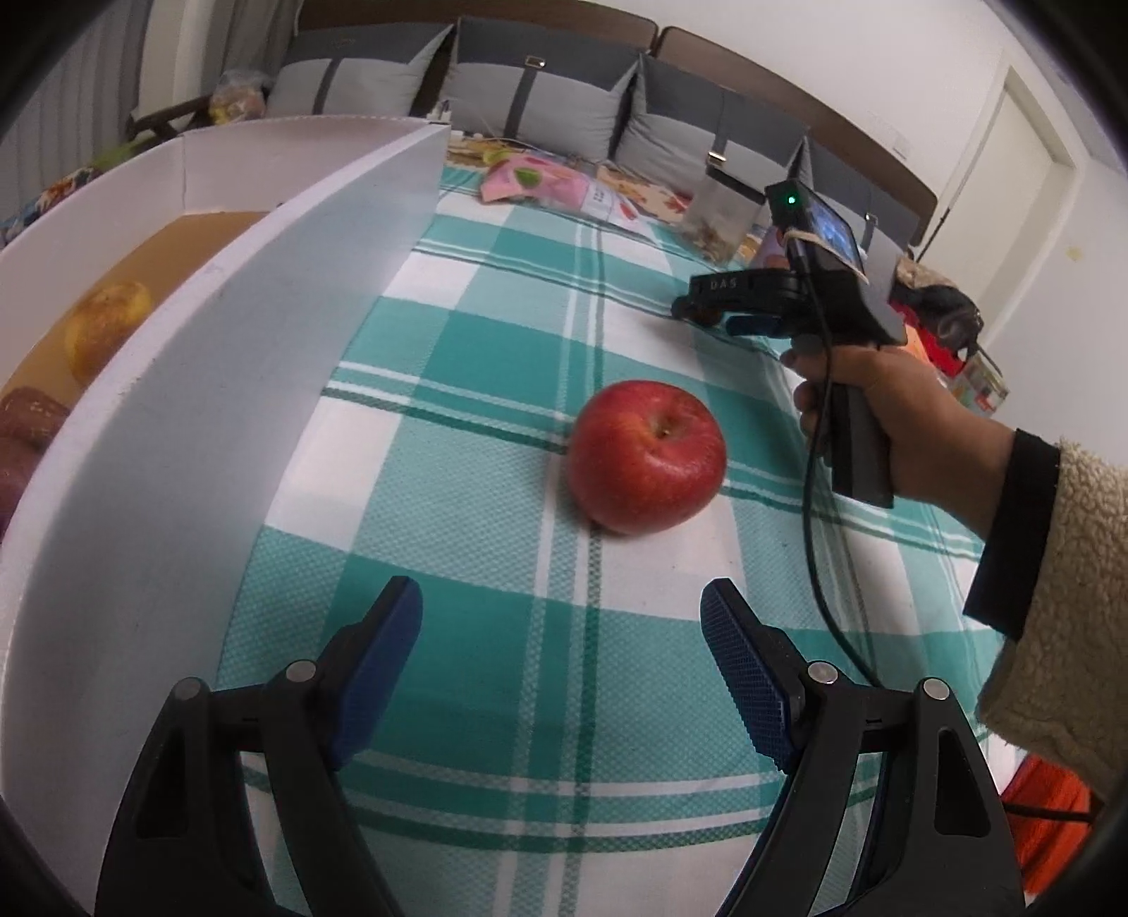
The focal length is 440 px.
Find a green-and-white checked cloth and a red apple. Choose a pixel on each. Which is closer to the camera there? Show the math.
Green-and-white checked cloth: at (562, 756), depth: about 12.9 cm
Red apple: at (644, 466), depth: about 15.9 cm
Comparison: 12.9 < 15.9
Closer to the camera: green-and-white checked cloth
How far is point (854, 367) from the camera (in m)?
0.206
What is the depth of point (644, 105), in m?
0.927
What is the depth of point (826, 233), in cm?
21.3
